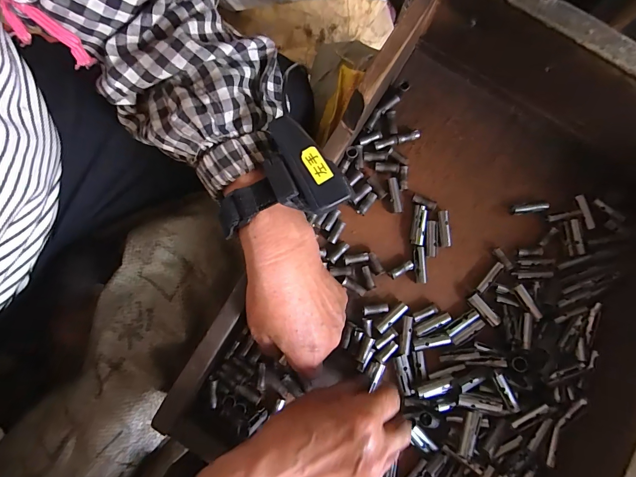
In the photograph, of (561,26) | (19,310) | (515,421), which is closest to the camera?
(561,26)

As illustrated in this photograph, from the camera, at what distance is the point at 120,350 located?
1.079ft

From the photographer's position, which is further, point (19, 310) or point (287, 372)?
point (19, 310)

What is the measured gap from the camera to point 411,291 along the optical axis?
1.150 feet

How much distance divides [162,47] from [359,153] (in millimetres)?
197

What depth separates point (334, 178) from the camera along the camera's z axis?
0.227 metres

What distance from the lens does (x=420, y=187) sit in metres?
0.358

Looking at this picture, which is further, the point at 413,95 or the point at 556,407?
the point at 413,95

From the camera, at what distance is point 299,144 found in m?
0.227

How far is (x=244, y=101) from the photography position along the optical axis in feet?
0.814

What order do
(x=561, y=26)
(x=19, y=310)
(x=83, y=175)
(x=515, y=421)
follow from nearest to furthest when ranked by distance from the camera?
(x=561, y=26)
(x=515, y=421)
(x=83, y=175)
(x=19, y=310)

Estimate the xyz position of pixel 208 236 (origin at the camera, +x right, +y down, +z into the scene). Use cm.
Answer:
(-11.1, -0.2, 34.9)

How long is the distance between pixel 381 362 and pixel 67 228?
13.68 inches

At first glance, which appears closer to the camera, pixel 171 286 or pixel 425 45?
pixel 171 286

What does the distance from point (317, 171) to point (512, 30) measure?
0.720 ft

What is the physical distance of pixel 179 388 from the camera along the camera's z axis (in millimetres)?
280

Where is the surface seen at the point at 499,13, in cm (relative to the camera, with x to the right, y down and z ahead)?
(15.0, -18.7, 28.1)

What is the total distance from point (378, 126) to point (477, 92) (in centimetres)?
11.5

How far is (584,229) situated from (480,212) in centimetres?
10.6

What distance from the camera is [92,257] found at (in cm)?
54.7

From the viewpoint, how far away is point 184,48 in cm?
22.9

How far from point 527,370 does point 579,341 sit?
6.1cm

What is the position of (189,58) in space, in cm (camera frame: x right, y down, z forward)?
(-8.8, -12.3, 23.2)
